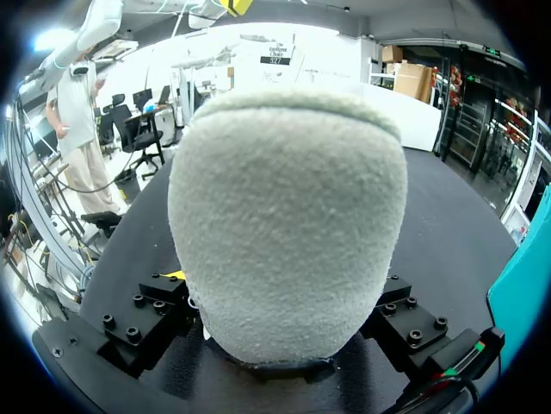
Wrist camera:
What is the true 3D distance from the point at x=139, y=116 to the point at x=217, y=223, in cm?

Around 198.4 cm, point to point.

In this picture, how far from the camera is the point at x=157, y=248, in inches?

5.5 in or so.

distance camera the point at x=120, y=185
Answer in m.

The point at x=120, y=185 sits about 1.212 m away.

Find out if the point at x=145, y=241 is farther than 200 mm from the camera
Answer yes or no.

no

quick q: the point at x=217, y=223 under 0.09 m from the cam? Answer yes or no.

yes

